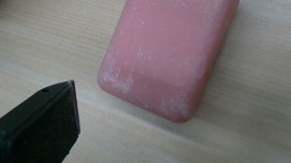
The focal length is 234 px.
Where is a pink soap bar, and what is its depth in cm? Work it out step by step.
Position in the image: (171, 36)
Edge pixels: (120, 15), (217, 53)
Size in pixels = sqrt((217 - 120)^2 + (53 - 15)^2) = 104 px
Physical size ≈ 5.2 cm
Distance from the camera = focal length * physical size / size in pixels = 234 * 5.2 / 104 = 11.7 cm
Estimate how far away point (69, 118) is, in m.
0.083
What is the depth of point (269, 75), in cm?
12.7
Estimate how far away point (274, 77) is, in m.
0.127
